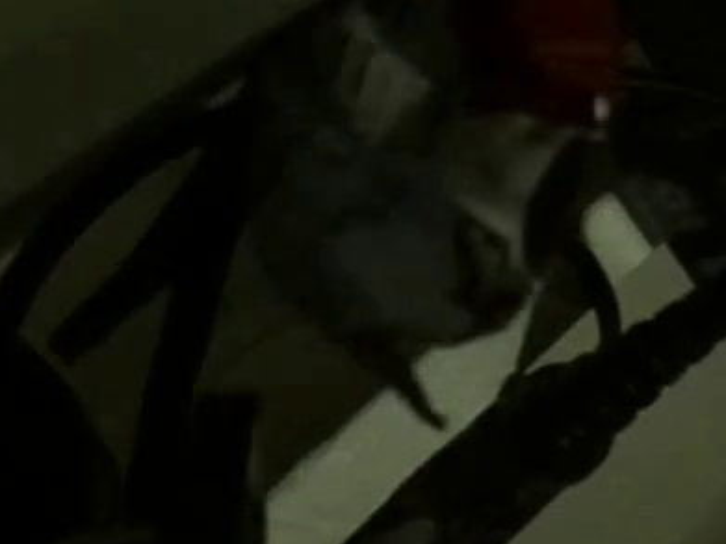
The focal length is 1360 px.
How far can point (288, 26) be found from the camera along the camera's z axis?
0.163 meters

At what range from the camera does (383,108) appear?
170 millimetres

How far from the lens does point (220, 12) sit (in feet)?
0.505

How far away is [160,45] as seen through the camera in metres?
0.150

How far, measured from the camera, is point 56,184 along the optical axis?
0.489 ft

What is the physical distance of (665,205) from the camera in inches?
12.88
